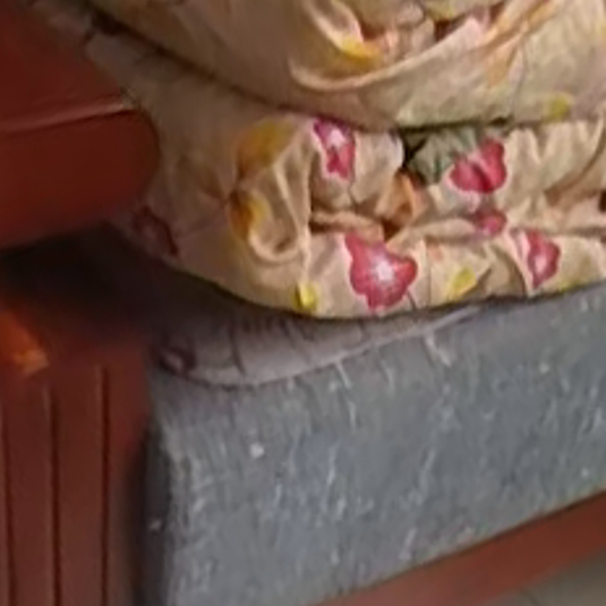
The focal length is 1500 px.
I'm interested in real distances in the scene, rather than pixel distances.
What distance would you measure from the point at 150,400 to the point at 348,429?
0.107m

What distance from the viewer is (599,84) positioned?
0.749 meters

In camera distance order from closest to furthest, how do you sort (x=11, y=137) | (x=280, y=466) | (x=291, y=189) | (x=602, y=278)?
(x=11, y=137) → (x=291, y=189) → (x=280, y=466) → (x=602, y=278)

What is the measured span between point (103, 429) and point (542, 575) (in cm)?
39.8

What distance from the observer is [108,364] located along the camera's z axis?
0.678m

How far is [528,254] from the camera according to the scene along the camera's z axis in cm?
77.7

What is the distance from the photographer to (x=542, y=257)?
0.786m

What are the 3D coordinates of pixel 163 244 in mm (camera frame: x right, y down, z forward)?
(-65, -27, 698)

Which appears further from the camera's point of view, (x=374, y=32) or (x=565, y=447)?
(x=565, y=447)

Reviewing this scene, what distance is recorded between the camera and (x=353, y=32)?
60.1cm

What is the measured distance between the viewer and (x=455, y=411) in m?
0.798

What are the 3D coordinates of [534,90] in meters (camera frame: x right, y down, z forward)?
(0.106, -0.098, 0.713)

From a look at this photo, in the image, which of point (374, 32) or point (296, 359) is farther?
point (296, 359)

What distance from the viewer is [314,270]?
26.57 inches

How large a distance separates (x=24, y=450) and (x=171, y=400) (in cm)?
8.0

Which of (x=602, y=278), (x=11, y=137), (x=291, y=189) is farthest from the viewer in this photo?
(x=602, y=278)

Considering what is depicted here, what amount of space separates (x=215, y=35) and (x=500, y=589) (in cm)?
47.1

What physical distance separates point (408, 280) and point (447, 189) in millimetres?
48

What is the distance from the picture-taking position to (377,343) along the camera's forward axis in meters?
0.761

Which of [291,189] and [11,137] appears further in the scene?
[291,189]

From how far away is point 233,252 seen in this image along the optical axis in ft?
2.077

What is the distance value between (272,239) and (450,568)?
13.33 inches

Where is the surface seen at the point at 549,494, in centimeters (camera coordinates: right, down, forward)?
(14.6, 11.4, 89.0)
